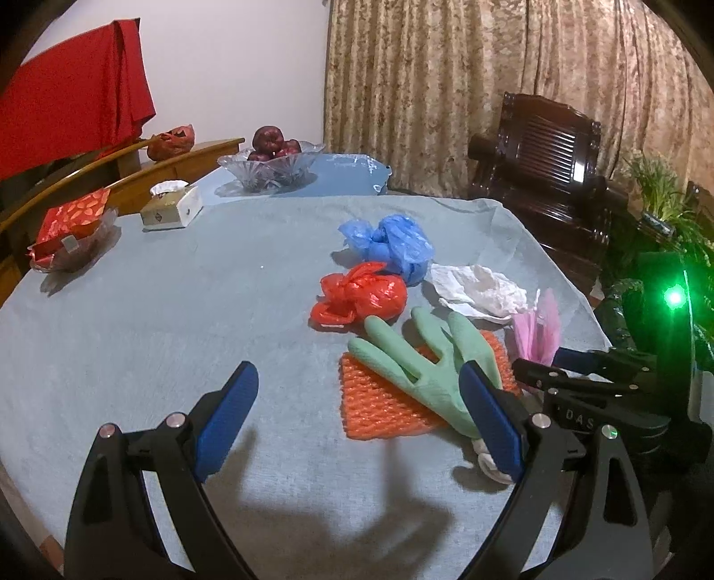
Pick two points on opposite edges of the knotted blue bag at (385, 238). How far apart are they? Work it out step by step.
Actual size ~ 10.5 cm
Opposite edges: (351, 219), (431, 264)
Size in pixels = sqrt((431 - 351)**2 + (264 - 219)**2) = 92 px
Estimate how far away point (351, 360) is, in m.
0.20
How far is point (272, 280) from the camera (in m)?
0.30
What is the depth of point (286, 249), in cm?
35.6
